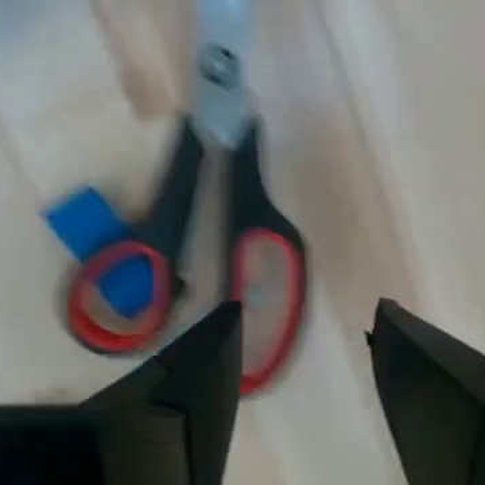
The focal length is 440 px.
Q: my fingertips and the red-handled scissors near <262, 276>: how far apart in centimetres? Just the number.
A: 6.1
